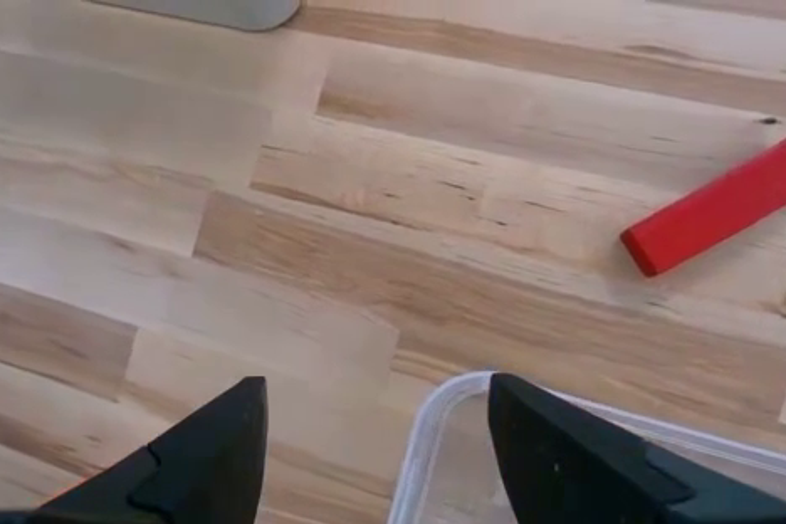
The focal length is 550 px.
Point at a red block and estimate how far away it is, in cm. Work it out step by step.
Position in the image: (776, 177)
Opposite edges: (707, 184), (735, 233)
Apparent size = sqrt((735 - 707)**2 + (233 - 184)**2) = 56 px
Physical size ~ 2.4 cm
Distance from the camera = focal length * physical size / apparent size = 550 * 2.4 / 56 = 23.6 cm
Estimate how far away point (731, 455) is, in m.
0.241
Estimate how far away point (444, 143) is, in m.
0.278
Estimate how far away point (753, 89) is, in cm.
25.3
